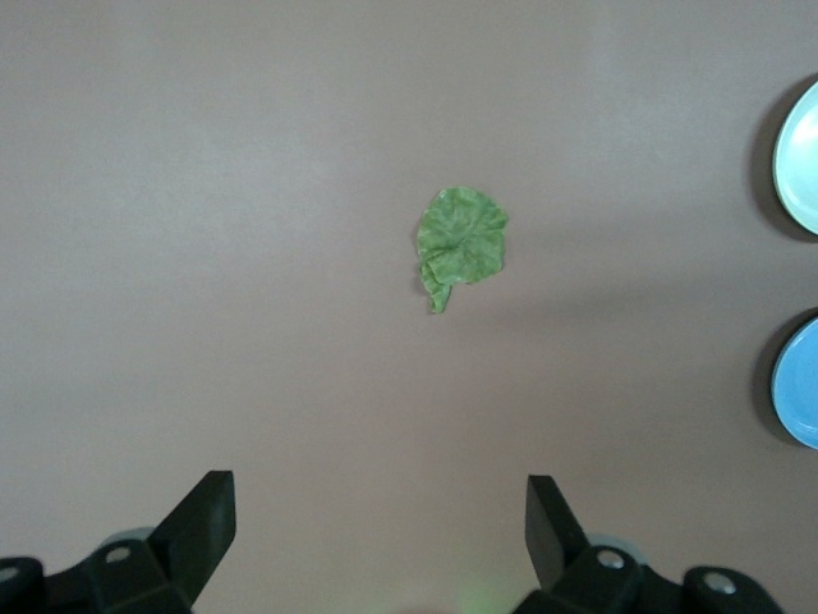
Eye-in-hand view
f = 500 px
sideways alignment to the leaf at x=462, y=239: Right: 6.7 cm.
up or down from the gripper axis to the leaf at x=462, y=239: Up.
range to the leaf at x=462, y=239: 58.2 cm.
